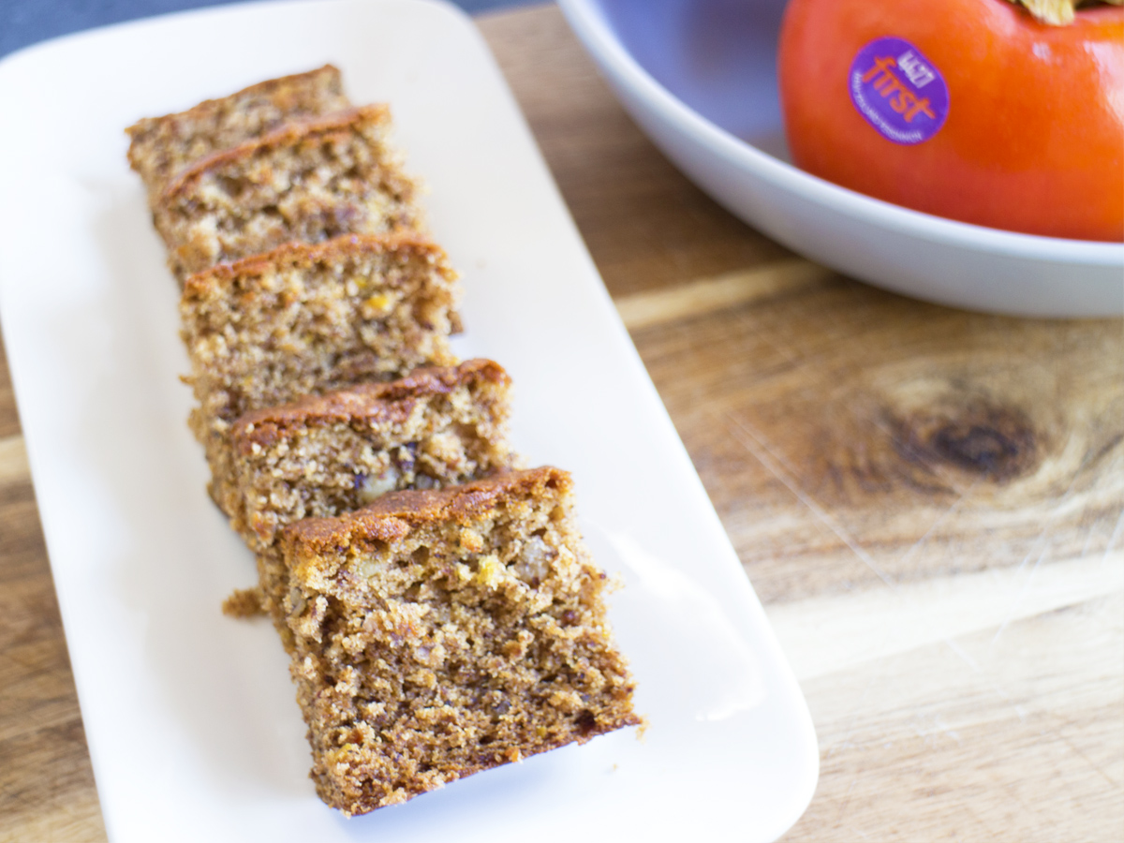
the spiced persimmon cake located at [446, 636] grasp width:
6.2 centimeters
